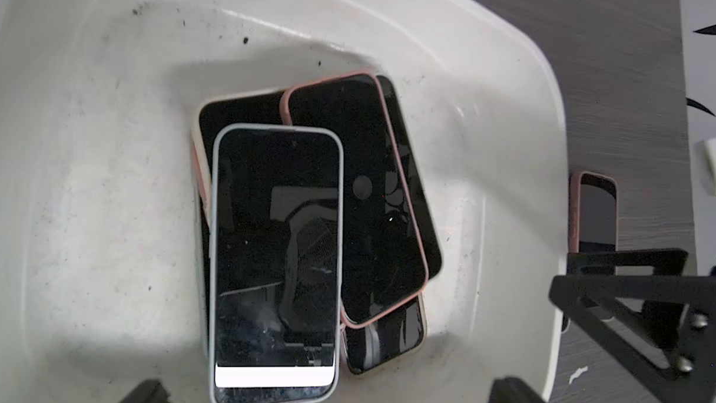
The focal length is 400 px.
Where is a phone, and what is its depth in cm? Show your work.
Position in the image: (279, 167)
Edges: (210, 267), (341, 270)
Span in the image = √((341 - 210)² + (270 - 267)²) = 131 px
Physical span ≈ 7.3 cm
Depth = focal length · physical span / span in the image = 400 · 7.3 / 131 = 22.3 cm
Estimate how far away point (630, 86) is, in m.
0.500
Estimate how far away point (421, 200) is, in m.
0.285
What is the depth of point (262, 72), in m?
0.276
